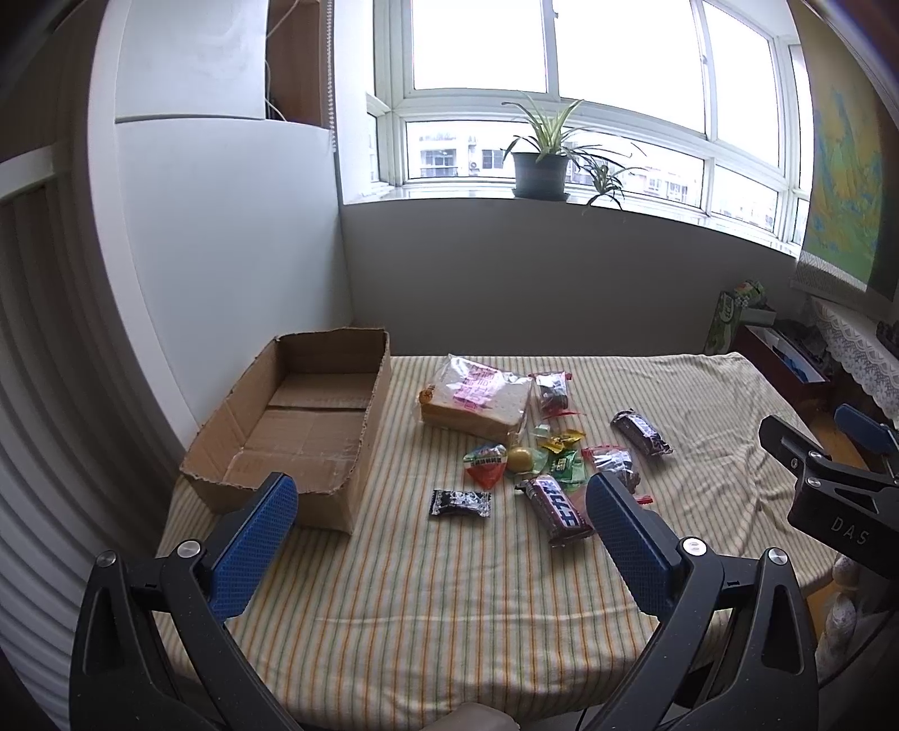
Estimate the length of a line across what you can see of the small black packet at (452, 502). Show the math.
True size ≈ 5.2 cm
Edges: (430, 502), (491, 504)
Size in the image = sqrt((491 - 430)^2 + (504 - 502)^2) = 61 px
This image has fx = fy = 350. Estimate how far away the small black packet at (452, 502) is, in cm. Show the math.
Distance = focal length * true size / size in the image = 350 * 5.2 / 61 = 29.8 cm
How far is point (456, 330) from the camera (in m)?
0.93
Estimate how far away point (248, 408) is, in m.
0.36
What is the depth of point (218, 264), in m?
0.36
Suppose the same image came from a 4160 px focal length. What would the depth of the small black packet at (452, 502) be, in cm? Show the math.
Distance = focal length * true size / size in the image = 4160 * 5.2 / 61 = 354.6 cm
